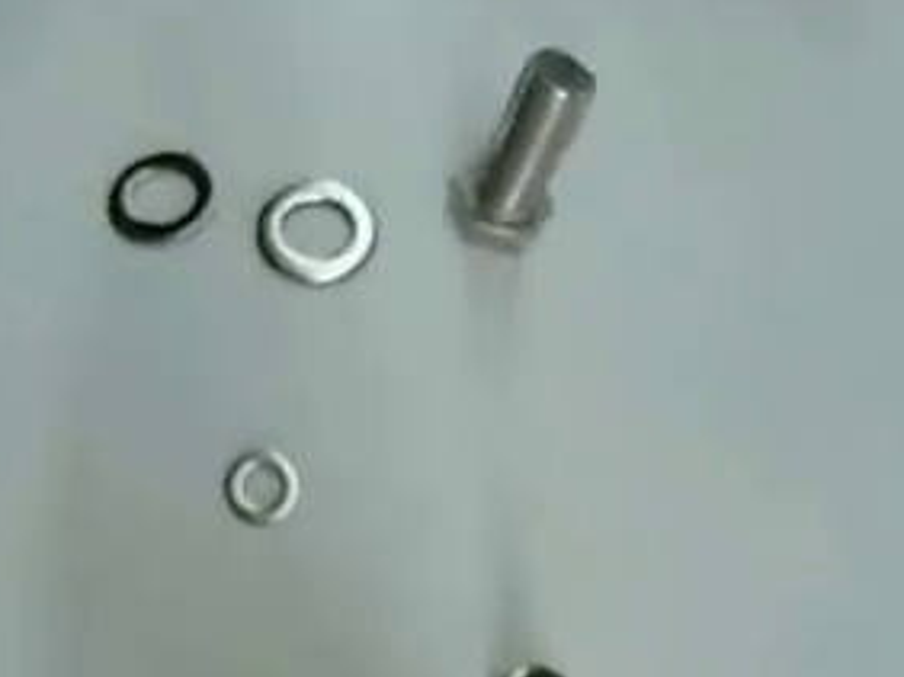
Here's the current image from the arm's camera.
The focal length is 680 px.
Q1. A curtain drawn sideways across the camera's view hides the thick silver bolt at (x=501, y=200) sooner than the small washer at (x=315, y=194). Was it drawn from the left or right?
A) left
B) right
A1. B) right

Q2. If a cursor moved straight across the picture from left to right, would it pass the thick silver bolt at (x=501, y=200) before the small washer at (x=315, y=194)?
A) no
B) yes
A2. A) no

